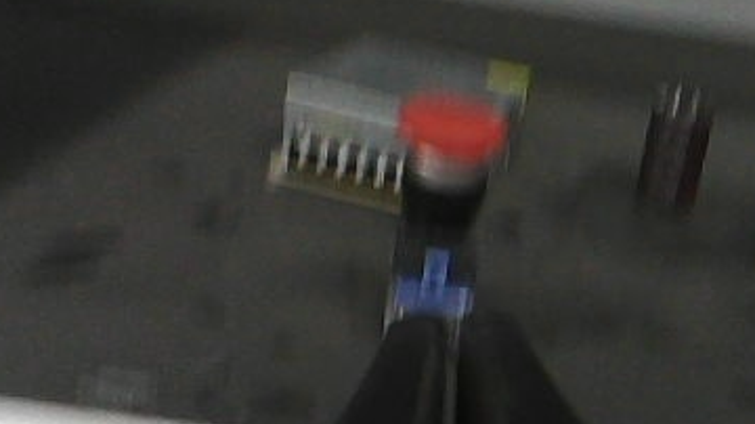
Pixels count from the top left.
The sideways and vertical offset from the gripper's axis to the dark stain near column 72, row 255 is 13.6 centimeters to the left and 11.3 centimeters down.
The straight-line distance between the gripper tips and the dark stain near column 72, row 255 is 30.0 centimeters.
